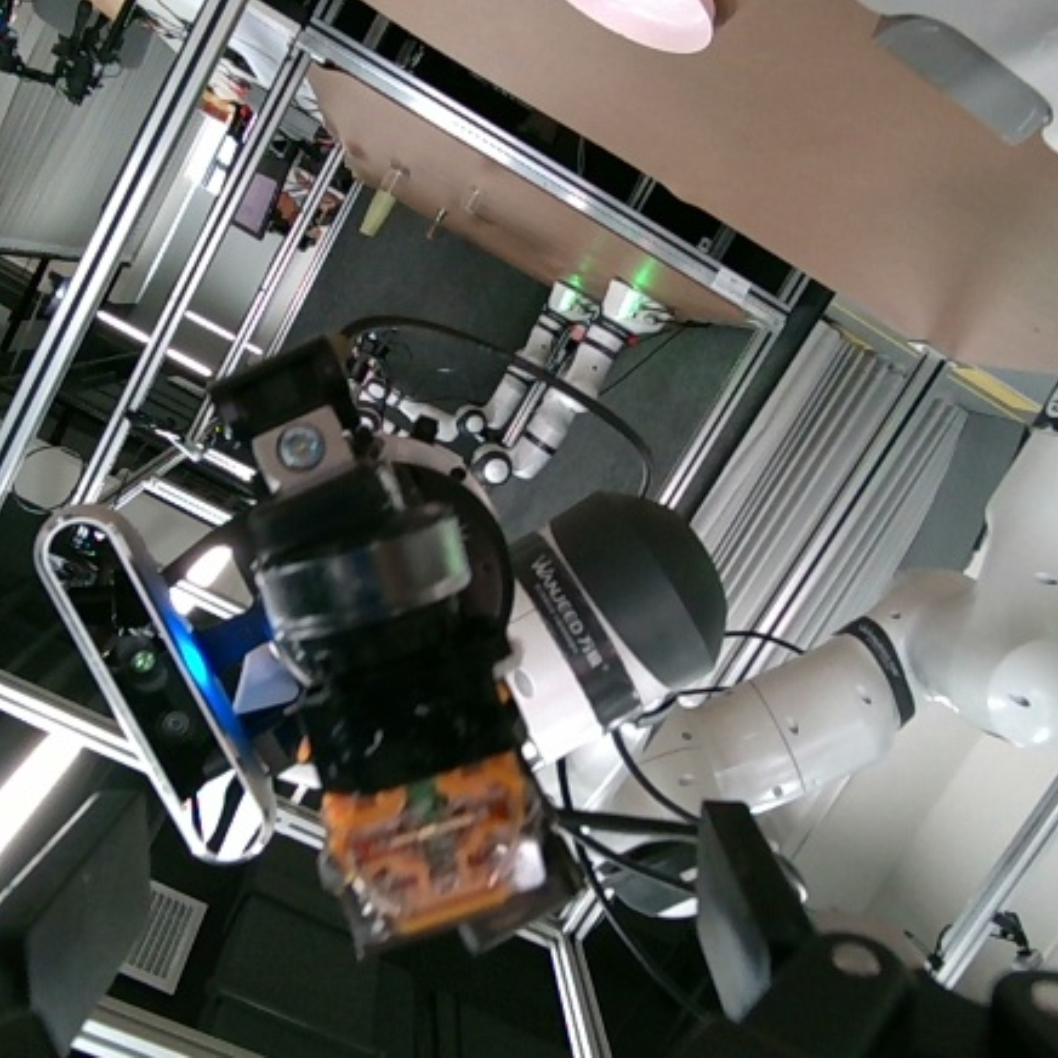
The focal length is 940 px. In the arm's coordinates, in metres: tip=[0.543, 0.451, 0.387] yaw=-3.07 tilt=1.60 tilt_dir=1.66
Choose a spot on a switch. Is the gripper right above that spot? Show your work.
Switch: at (430, 826)
Where the gripper would land: (484, 732)
Gap right in the image ≈ -0.001 m
Gap up in the image ≈ 0.007 m (as if seen from straight overhead; perspective puts the point's pixel below the landing spot)
Image right, in the arm's axes = (cos(yaw), sin(yaw)) = (cos(-3.07), sin(-3.07)) = (-0.997, -0.072)
Image up, in the arm's axes = (-sin(yaw), cos(yaw)) = (0.072, -0.997)
Move = gap right * image right + gap up * image up = -0.001 * (-0.997, -0.072) + 0.007 * (0.072, -0.997) = (0.002, -0.007) m
Goal = tip + move = (0.543, 0.451) + (0.002, -0.007) = (0.545, 0.444) m
Length of the move = sqrt(0.002^2 + (-0.007)^2) = 0.007 m
Lined up (within 0.02 m)? 0.007 < 0.02, so yes
